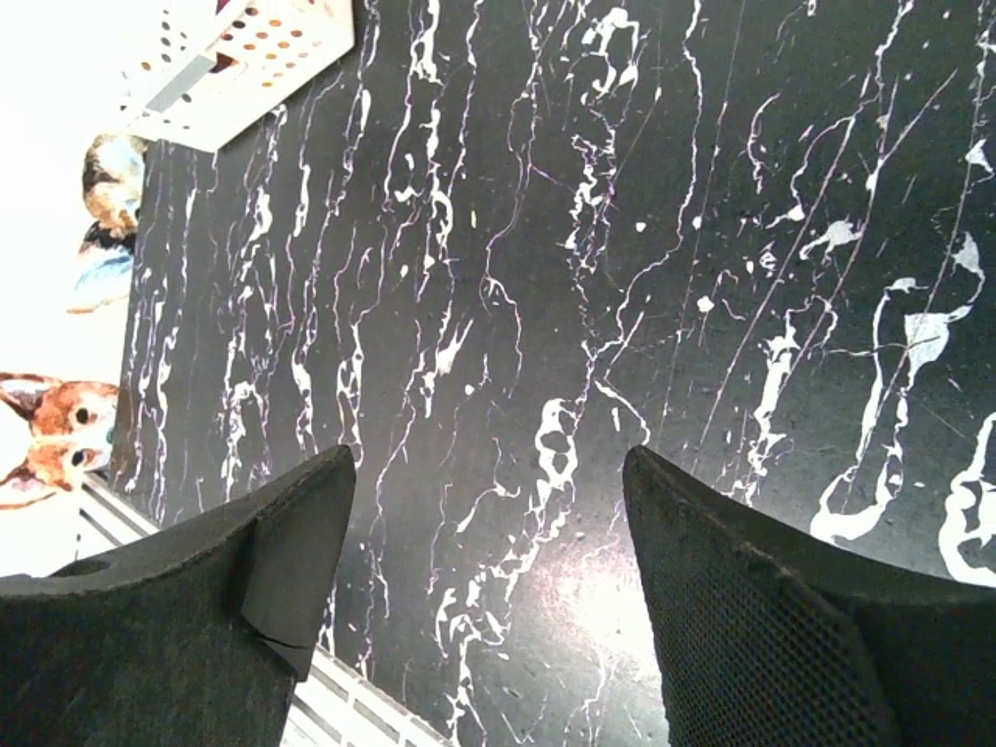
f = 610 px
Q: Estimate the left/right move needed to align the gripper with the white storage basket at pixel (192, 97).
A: Left 8.7 inches
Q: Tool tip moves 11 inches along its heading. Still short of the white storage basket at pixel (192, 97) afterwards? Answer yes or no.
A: Yes
